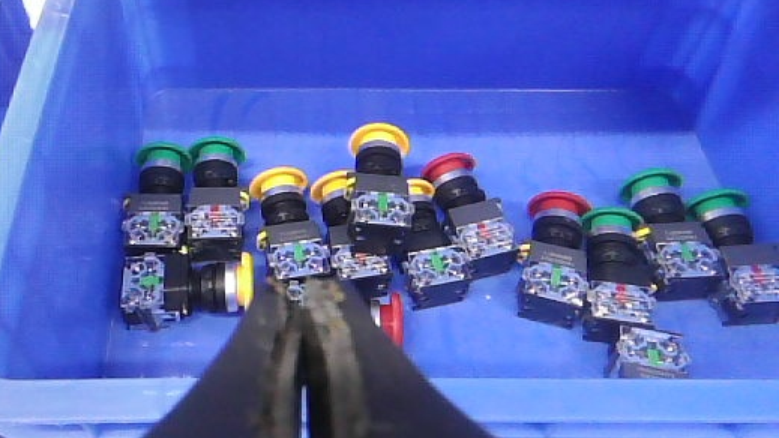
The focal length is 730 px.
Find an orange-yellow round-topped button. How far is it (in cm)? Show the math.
Position in the image: (374, 131)
Endpoints: (350, 139), (409, 139)
Size in the image = 409 − 350 = 59 px
True size ≈ 3.7 cm
Distance = focal length × true size ÷ size in the image = 730 × 3.7 ÷ 59 = 45.8 cm
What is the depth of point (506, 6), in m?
0.500
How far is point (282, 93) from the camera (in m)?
0.557
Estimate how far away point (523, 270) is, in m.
0.434
